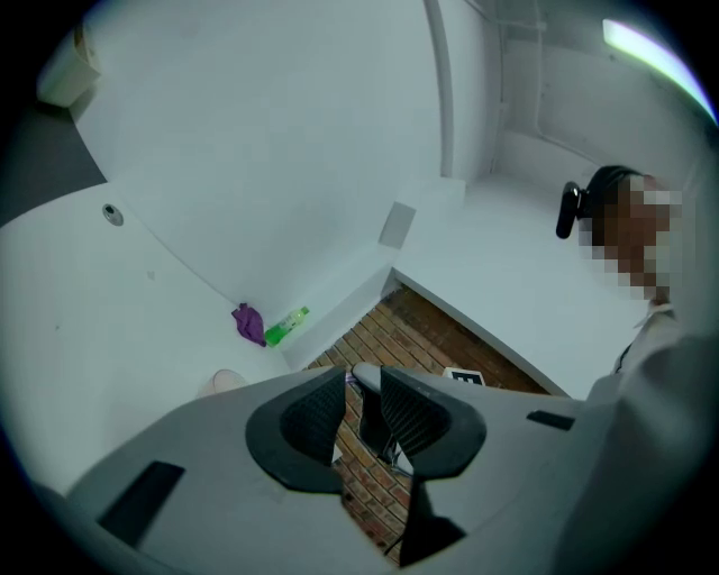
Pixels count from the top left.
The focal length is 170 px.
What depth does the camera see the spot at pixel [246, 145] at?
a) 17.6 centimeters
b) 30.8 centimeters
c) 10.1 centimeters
b) 30.8 centimeters
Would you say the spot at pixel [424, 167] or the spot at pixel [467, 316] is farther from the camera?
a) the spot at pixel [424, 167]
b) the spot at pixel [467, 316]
a) the spot at pixel [424, 167]
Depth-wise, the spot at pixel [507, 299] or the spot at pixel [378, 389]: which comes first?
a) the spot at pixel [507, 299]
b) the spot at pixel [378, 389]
b) the spot at pixel [378, 389]
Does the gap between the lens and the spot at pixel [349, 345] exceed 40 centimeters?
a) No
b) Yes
b) Yes
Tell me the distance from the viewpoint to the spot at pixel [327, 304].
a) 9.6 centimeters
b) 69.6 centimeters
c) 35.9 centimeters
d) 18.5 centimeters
b) 69.6 centimeters
